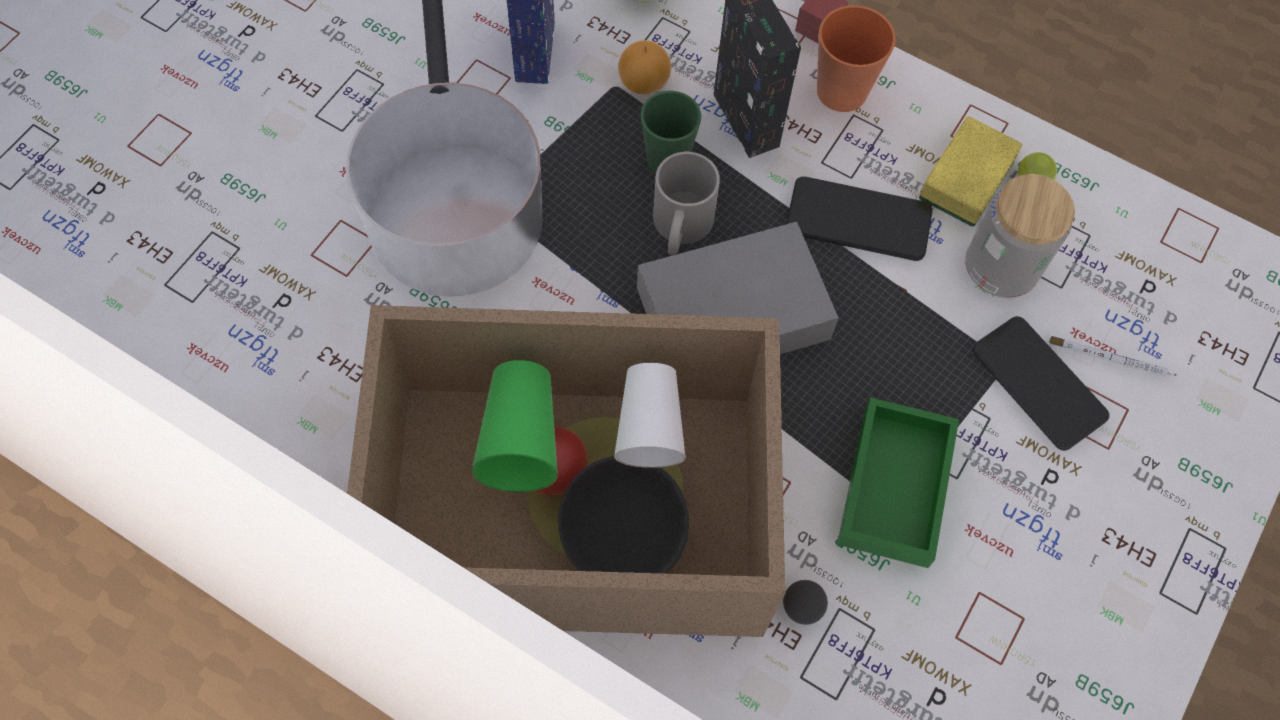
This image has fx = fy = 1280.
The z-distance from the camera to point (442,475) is 1.3 metres.
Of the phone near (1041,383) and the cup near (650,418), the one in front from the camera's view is the cup.
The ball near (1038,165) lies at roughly 1.4 metres from the camera.
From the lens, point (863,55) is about 1.5 metres away.
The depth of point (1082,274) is 1.4 metres.
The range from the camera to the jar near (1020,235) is 1.3 metres.
